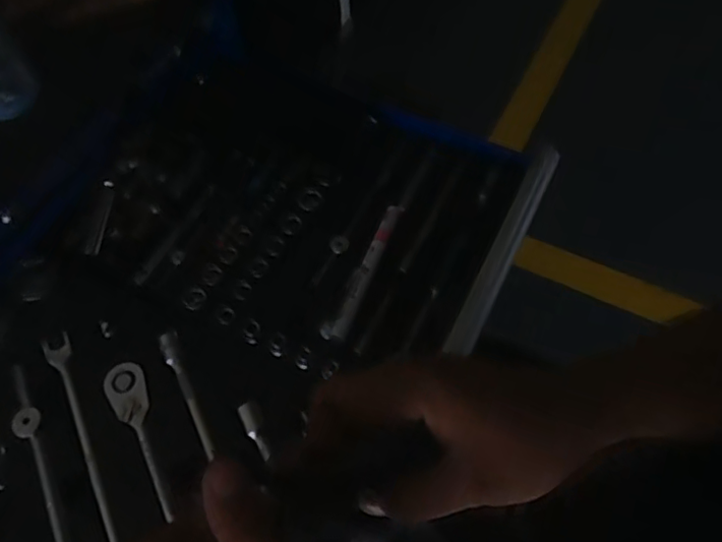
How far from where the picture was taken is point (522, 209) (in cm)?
56.6

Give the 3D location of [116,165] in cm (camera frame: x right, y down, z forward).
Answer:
(-24.2, -10.5, 60.4)

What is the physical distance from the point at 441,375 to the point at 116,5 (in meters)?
0.52

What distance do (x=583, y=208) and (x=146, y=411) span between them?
107.6cm

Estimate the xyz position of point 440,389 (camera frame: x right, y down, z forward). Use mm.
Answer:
(36, 54, 275)

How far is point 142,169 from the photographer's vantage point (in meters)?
0.61

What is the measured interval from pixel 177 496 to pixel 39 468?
0.11 meters

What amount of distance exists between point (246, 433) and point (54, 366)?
176mm

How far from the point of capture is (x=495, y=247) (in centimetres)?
56.4

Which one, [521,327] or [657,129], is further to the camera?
[657,129]

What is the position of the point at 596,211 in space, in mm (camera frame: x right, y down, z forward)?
(511, -130, 1309)

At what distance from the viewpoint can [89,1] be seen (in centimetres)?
58.7

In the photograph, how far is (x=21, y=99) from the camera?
0.54 m

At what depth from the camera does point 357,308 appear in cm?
51.4

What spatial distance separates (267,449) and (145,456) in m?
0.09

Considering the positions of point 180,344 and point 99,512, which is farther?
point 180,344

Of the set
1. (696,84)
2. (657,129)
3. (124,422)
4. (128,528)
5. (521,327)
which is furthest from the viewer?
(657,129)

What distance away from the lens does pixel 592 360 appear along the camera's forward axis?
27.51 inches

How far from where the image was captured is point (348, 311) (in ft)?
1.68

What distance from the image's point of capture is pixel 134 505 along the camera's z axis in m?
0.45

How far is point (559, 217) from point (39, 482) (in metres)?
1.04

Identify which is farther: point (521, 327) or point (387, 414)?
point (521, 327)

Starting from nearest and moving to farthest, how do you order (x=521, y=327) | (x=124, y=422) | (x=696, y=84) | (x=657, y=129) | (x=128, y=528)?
(x=128, y=528), (x=124, y=422), (x=521, y=327), (x=696, y=84), (x=657, y=129)
